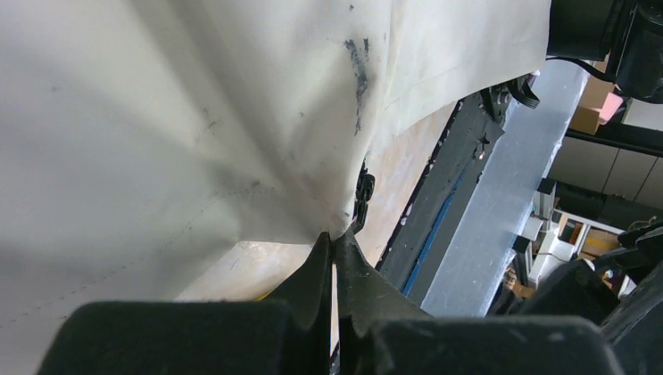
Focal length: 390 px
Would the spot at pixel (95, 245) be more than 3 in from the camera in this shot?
yes
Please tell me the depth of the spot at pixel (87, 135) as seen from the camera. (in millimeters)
approx. 101 mm
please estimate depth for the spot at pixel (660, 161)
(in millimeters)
approx. 3944 mm
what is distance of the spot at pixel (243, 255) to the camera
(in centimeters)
approx. 15.8 cm
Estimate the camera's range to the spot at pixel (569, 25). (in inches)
approx. 11.9 in
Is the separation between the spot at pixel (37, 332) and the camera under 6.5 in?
yes
